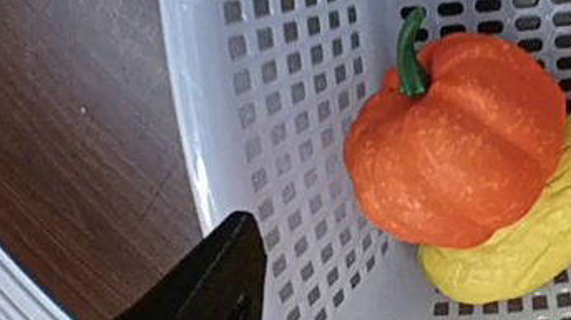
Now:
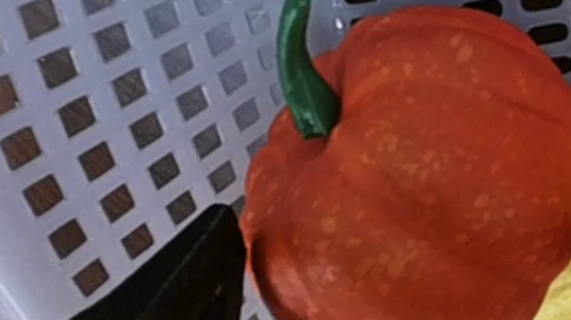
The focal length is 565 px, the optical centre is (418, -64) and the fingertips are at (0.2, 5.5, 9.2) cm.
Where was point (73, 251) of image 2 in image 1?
[254, 158]
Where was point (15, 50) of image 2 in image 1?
[248, 21]
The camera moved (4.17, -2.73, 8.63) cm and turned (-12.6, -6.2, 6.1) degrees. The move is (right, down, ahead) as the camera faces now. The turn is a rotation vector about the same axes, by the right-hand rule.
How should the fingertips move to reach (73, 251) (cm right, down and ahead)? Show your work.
Same point in image 1: (254, 158)
Lens distortion: too large to triangulate
Estimated depth: about 8.3 cm
Right of the camera: about -6.7 cm
Down from the camera: about 6.1 cm
Offset = (right, down, depth) - fingertips = (-6.7, 6.1, 8.3) - (0.2, 5.5, 9.2) = (-6.9, 0.6, -0.9) cm
If I closed now, would that point be between the fingertips? no
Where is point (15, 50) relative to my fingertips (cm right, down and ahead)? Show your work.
Same point in image 1: (248, 21)
Lens distortion: too large to triangulate
Estimated depth: about 8.2 cm
Right of the camera: about -7.2 cm
Down from the camera: about 2.0 cm
Offset = (right, down, depth) - fingertips = (-7.2, 2.0, 8.2) - (0.2, 5.5, 9.2) = (-7.4, -3.5, -1.0) cm
If I closed now, would that point be between the fingertips? no
